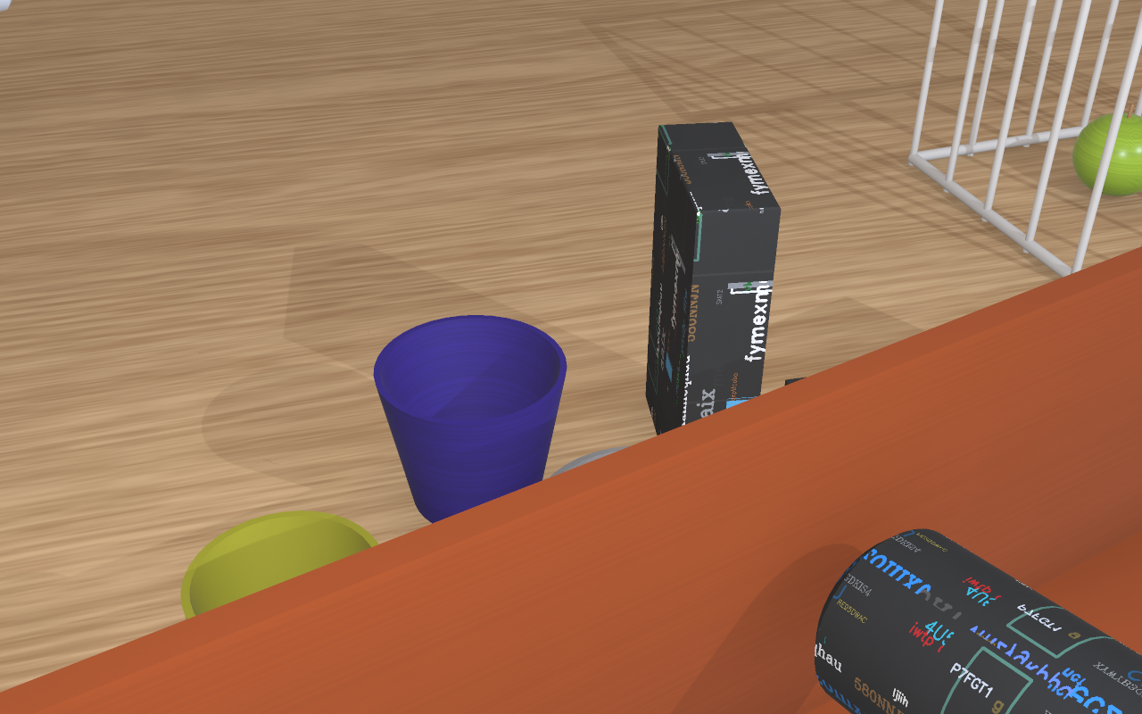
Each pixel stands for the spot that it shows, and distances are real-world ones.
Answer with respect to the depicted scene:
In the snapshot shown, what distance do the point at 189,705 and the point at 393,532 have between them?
27.9 centimetres

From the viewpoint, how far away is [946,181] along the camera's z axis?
35.65 inches

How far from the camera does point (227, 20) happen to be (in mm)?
1206

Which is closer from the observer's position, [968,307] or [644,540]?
[644,540]

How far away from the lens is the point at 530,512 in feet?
1.186

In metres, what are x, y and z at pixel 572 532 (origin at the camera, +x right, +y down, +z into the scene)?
(0.000, 0.053, 0.375)

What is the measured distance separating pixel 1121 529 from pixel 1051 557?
52 mm

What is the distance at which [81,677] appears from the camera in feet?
1.016

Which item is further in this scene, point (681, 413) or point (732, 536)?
point (681, 413)

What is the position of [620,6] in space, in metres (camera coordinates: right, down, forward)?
(0.049, -0.350, 1.246)

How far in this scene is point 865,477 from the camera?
0.448 meters

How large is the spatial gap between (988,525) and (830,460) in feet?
0.406

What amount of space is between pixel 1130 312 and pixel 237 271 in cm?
54.2

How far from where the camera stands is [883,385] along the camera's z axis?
1.396 feet

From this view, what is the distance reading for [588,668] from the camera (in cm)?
41.4

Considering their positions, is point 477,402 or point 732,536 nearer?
point 732,536

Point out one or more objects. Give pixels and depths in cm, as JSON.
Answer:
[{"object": "box", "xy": [707, 274], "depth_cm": 54.9}]

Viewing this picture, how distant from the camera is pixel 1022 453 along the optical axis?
0.502 metres
